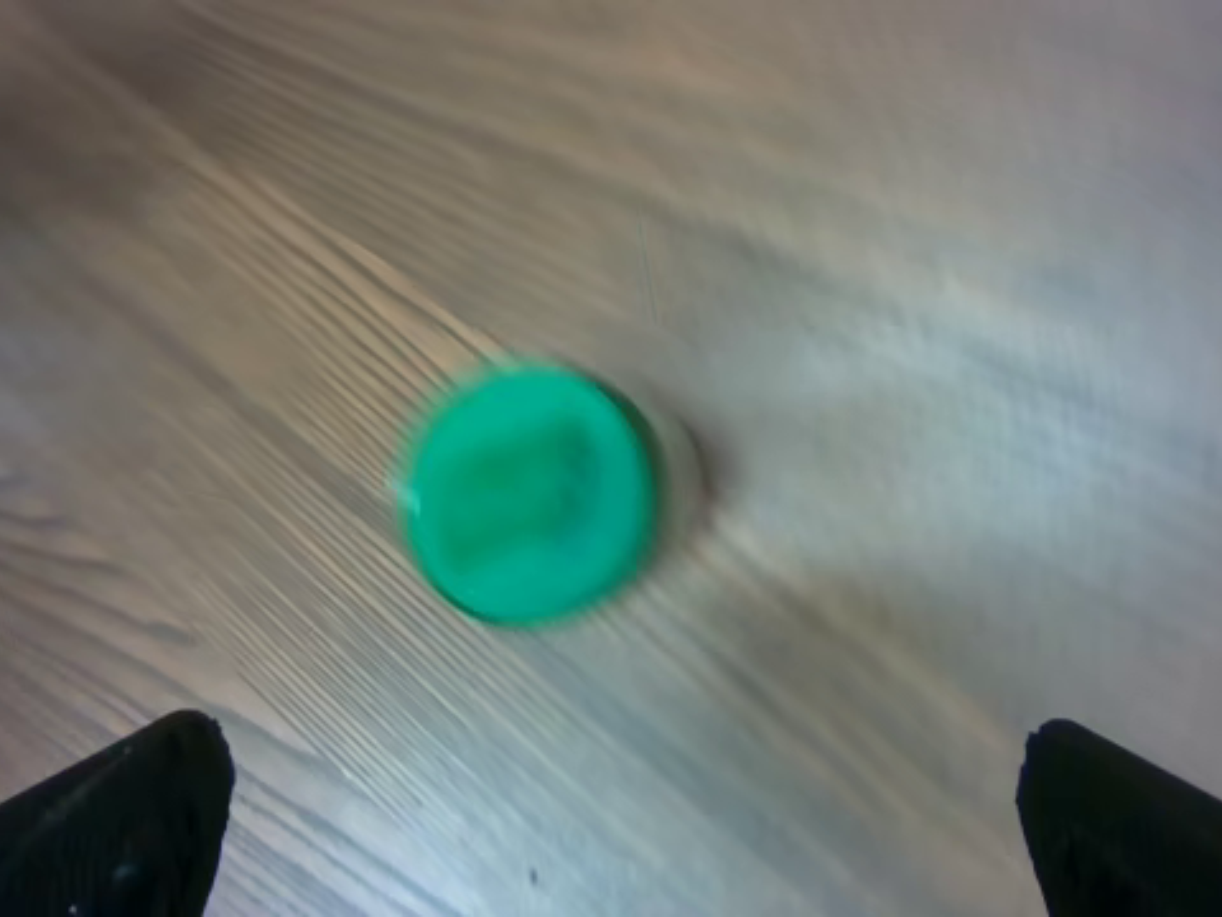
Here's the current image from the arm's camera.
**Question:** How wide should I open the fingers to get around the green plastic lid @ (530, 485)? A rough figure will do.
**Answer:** 7 centimeters.

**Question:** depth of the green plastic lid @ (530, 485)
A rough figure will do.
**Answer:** 20 centimeters.

